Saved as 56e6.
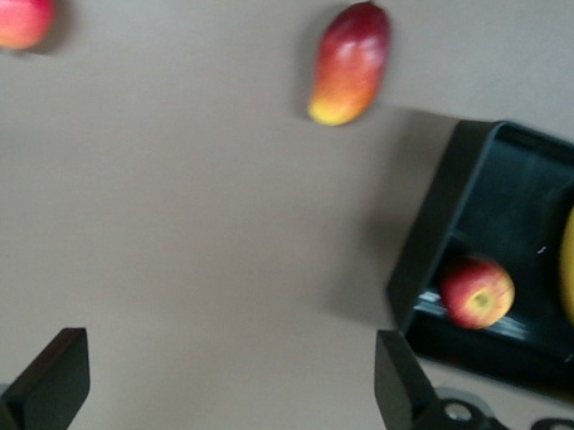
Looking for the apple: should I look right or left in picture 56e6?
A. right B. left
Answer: A
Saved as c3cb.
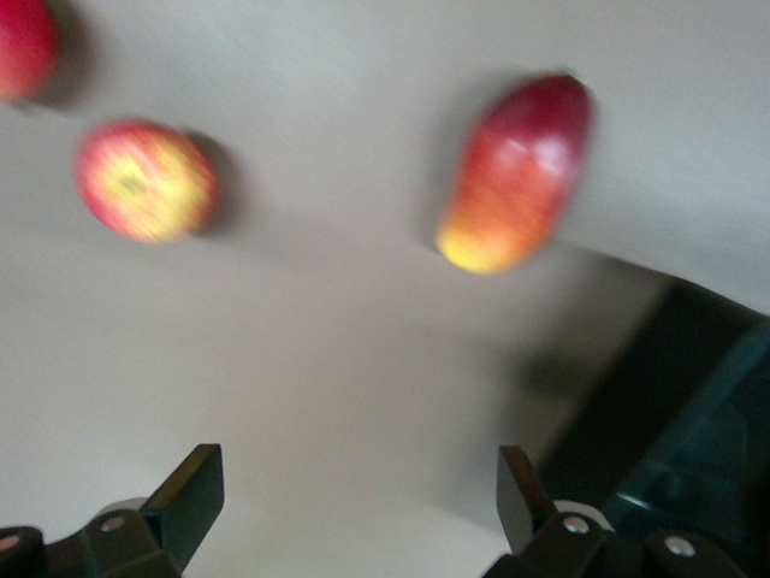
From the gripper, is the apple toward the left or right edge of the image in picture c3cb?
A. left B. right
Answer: A
